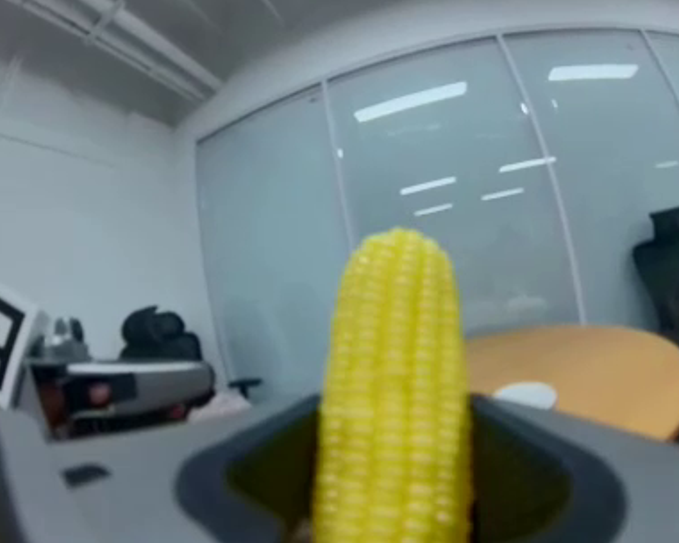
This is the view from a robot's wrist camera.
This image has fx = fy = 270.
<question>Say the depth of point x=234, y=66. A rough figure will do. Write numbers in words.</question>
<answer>One hundred seventy-seven centimetres.</answer>
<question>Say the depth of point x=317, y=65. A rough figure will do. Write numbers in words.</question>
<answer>One hundred fifty centimetres.</answer>
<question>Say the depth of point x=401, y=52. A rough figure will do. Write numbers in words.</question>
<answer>One hundred twenty-eight centimetres.</answer>
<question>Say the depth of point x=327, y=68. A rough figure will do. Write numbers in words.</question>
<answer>One hundred forty-seven centimetres.</answer>
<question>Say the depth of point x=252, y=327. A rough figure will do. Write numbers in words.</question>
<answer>One hundred seventy-two centimetres.</answer>
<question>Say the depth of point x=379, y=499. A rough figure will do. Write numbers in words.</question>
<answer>Six centimetres.</answer>
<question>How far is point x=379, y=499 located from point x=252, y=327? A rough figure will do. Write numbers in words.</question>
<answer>One hundred seventy-seven centimetres.</answer>
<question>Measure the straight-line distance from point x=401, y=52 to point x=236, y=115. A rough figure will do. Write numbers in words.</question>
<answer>One hundred sixteen centimetres.</answer>
